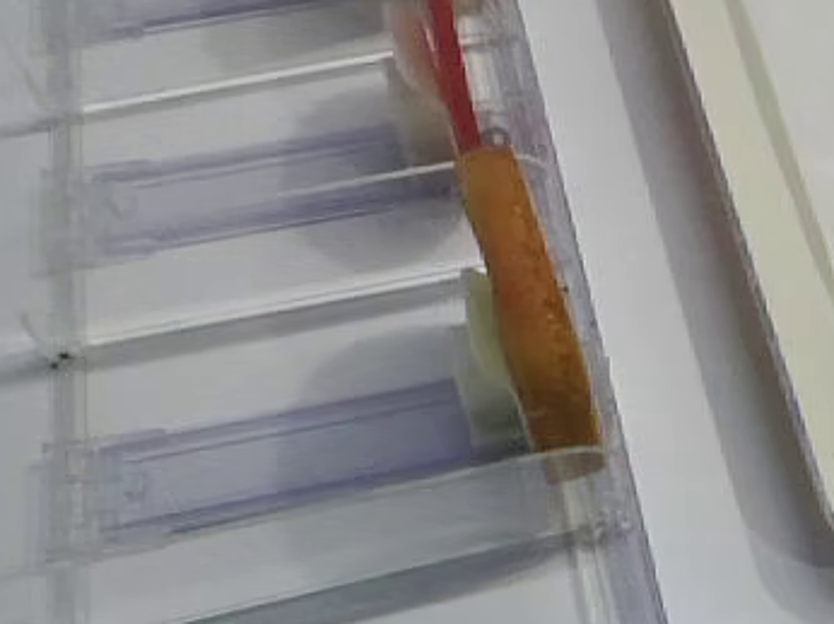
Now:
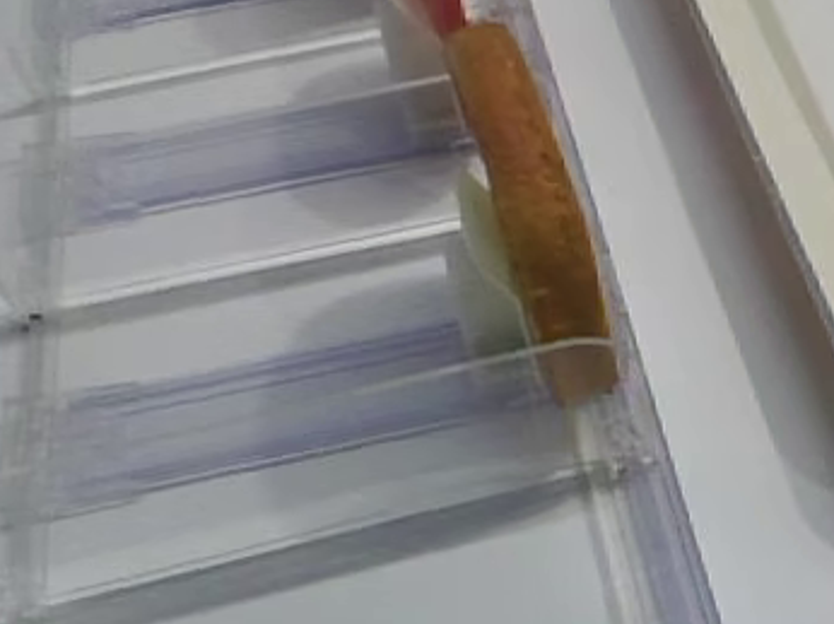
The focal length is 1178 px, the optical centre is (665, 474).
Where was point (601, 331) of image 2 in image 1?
[591, 440]
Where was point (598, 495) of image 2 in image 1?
[582, 553]
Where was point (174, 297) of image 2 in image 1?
[193, 338]
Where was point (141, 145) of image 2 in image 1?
[153, 173]
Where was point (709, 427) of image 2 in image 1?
[683, 492]
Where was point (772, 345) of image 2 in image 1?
[743, 413]
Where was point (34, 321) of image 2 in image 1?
[63, 360]
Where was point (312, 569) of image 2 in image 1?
[327, 617]
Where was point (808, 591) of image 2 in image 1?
out of view
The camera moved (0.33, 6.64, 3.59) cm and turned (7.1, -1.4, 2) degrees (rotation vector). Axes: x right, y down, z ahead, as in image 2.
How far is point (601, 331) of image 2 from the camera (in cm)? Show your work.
Match in image 1: (591, 440)
Lens distortion: small
Without the rotation = (591, 440) rotated by (-7.1, 1.4, -2) degrees = (621, 588)
Shift in y = 588 - 331 = 257 px
Pixels from centre = 588 - 474 = 114 px
Depth = (focal length * move down - pixels from centre * move ahead) / shift = (1178 * 6.64 - 114 * 3.59) / 257 = (7821.92 - 409.26) / 257 = 7412.66 / 257 = 28.8 cm
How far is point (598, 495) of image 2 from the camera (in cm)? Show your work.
Match in image 1: (582, 553)
Lens distortion: small
Without the rotation = (582, 553) rotated by (-7.1, 1.4, -2) degrees = (615, 704)
Shift in y = 704 - 495 = 209 px
Pixels from centre = 704 - 474 = 230 px
Depth = (focal length * move down - pixels from centre * move ahead) / shift = (1178 * 6.64 - 230 * 3.59) / 209 = (7821.92 - 825.7) / 209 = 6996.22 / 209 = 33.5 cm
